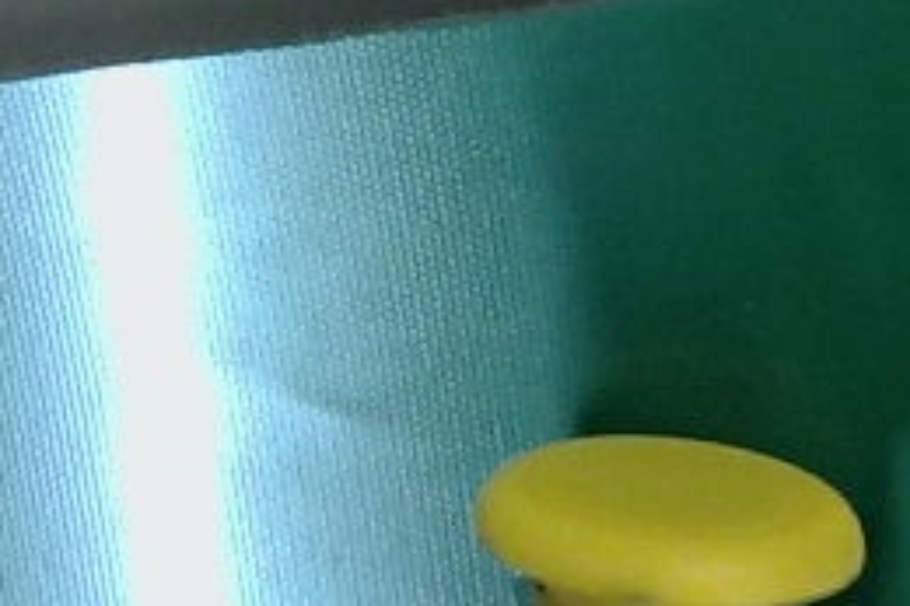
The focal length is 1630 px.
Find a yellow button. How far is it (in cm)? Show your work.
Pixel: (649, 541)
Edge pixels: (484, 541), (862, 541)
Size in pixels = 862 − 484 = 378 px
Physical size ≈ 4.0 cm
Depth = focal length × physical size / size in pixels = 1630 × 4.0 / 378 = 17.2 cm
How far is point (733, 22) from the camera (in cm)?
17.6
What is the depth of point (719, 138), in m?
0.18
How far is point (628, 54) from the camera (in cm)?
17.8
